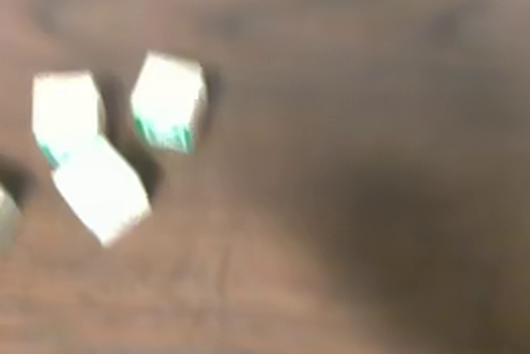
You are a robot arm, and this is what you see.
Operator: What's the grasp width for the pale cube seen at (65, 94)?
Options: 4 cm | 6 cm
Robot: 4 cm
